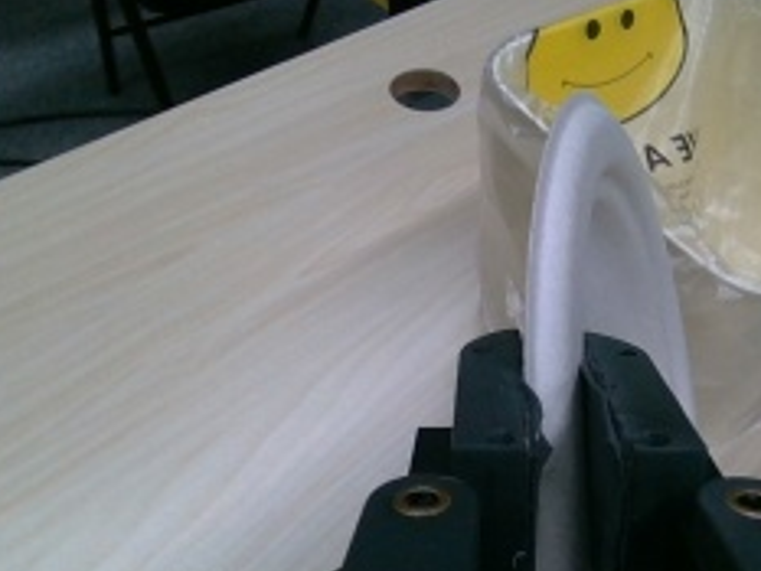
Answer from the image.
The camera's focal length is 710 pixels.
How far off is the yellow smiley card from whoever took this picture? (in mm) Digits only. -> 318
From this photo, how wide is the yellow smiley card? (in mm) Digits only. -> 54
